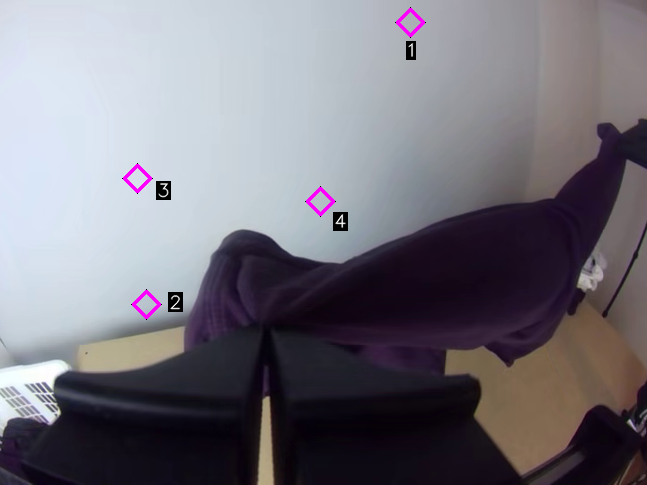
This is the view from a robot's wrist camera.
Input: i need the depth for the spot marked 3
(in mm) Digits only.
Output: 494
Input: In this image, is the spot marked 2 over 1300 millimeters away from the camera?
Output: no
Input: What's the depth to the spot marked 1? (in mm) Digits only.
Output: 553
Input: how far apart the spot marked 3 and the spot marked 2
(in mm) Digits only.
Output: 308
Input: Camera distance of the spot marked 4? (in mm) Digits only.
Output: 676
